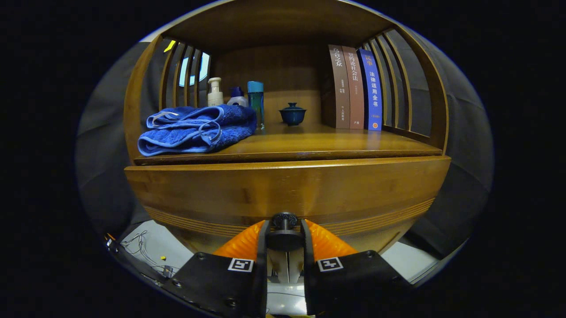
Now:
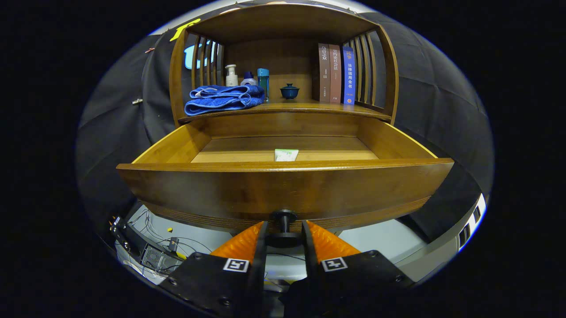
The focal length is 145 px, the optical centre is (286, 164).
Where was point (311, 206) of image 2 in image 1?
moved
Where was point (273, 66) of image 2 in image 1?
[270, 80]
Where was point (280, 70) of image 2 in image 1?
[279, 85]
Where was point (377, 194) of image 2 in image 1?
moved
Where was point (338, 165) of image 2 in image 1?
moved
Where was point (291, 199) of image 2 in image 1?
moved
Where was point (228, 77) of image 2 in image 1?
[210, 95]
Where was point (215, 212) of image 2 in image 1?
moved
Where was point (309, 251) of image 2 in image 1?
on the gripper
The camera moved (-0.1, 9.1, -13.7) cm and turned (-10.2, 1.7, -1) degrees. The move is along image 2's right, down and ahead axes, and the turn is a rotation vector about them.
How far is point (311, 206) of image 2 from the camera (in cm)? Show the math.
In image 1: it moved, so can't triangulate
Depth: about 13.5 cm
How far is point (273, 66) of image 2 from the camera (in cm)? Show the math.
In image 1: (270, 80)
Lens distortion: too large to triangulate
Depth: about 48.1 cm
